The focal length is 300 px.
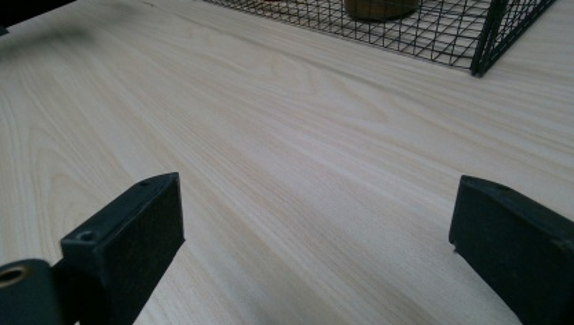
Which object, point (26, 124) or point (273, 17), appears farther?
point (273, 17)

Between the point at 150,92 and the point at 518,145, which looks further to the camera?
the point at 150,92

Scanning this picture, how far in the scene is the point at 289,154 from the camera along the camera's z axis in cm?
17.7

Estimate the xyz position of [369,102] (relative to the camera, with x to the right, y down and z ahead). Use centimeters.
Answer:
(5.4, -3.9, 19.7)

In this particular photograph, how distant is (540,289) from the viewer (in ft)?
0.203

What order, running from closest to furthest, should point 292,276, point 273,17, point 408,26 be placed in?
1. point 292,276
2. point 408,26
3. point 273,17

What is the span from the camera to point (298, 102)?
0.209 meters

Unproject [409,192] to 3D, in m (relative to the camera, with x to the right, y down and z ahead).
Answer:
(0.060, 0.014, 0.146)

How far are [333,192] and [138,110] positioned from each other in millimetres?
177

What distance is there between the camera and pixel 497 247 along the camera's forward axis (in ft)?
0.241

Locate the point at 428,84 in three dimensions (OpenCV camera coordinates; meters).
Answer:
(0.094, -0.052, 0.198)

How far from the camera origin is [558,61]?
0.632 feet

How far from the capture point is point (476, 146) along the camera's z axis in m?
0.157

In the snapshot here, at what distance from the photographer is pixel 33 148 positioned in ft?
0.751

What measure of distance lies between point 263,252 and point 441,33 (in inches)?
8.67

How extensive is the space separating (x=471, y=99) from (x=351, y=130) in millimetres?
76

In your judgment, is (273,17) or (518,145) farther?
(273,17)

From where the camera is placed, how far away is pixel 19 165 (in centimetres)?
21.6

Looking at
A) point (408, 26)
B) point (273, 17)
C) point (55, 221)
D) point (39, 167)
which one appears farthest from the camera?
point (273, 17)

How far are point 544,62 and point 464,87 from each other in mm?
56

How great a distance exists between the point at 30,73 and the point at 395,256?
41.4 cm

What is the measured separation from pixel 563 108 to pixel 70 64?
0.434 metres

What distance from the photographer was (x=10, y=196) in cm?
19.6
